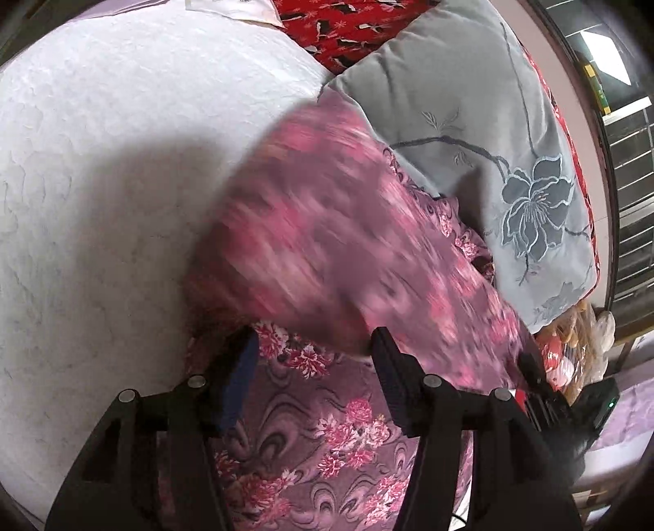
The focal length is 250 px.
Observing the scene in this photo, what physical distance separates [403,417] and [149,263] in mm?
126

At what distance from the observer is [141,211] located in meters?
0.105

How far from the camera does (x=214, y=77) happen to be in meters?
0.152

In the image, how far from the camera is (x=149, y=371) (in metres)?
0.090

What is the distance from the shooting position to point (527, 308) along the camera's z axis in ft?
1.197

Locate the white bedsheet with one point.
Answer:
(102,184)

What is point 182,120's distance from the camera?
0.129 meters

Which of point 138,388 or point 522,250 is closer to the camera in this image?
point 138,388

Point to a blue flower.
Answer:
(537, 203)

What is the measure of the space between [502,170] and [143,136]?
0.353 m

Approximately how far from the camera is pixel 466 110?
191 millimetres

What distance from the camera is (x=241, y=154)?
151mm

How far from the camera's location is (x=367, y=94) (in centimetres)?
21.8

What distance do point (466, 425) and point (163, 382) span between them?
126 millimetres

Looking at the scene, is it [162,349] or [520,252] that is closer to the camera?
[162,349]

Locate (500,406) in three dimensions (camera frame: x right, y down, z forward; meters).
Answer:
(0.061, 0.046, 0.057)

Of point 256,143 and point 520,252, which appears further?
point 520,252

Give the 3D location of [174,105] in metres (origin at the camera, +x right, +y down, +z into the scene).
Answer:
(-0.099, -0.114, 0.127)

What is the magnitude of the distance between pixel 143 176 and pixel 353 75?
237 mm
